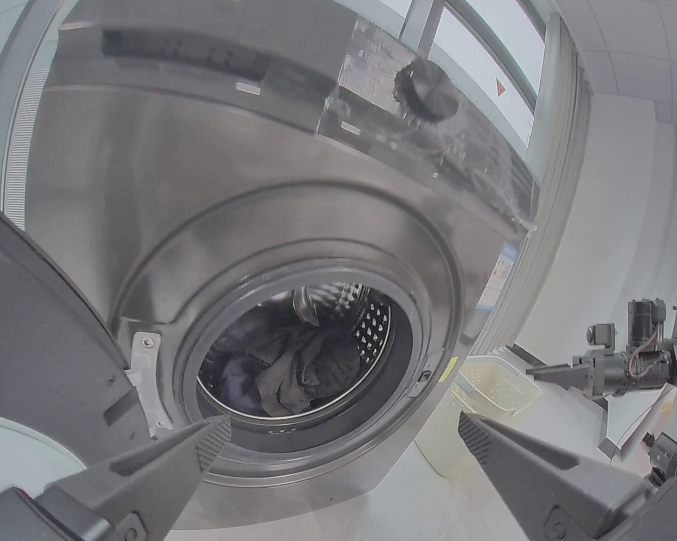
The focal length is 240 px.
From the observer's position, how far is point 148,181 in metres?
0.13

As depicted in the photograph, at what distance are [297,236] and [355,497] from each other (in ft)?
2.32

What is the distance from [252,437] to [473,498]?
78.4 cm

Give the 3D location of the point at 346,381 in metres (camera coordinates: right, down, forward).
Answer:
(0.015, 0.213, 0.429)

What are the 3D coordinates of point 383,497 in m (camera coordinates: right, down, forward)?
(0.130, 0.637, 0.496)

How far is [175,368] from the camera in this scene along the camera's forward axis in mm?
181

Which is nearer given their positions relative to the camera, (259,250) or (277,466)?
(259,250)

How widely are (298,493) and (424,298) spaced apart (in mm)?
438

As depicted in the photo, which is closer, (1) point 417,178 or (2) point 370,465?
(1) point 417,178

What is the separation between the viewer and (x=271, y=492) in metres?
0.31

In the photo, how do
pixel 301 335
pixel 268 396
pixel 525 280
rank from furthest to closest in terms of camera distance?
pixel 525 280, pixel 301 335, pixel 268 396

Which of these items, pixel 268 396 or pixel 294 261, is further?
pixel 268 396

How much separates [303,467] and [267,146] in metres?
0.44

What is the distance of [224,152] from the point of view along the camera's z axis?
0.471 ft

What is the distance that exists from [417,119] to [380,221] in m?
0.10

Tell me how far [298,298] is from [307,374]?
0.551 ft

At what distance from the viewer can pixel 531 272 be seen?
1580mm

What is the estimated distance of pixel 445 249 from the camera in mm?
263

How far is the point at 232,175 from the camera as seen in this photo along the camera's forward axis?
152 millimetres

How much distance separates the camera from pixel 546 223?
56.87 inches

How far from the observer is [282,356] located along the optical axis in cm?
40.6

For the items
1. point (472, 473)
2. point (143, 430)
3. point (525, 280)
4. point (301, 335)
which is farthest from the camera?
point (525, 280)

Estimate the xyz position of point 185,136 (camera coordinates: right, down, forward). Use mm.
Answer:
(-97, -88, 129)
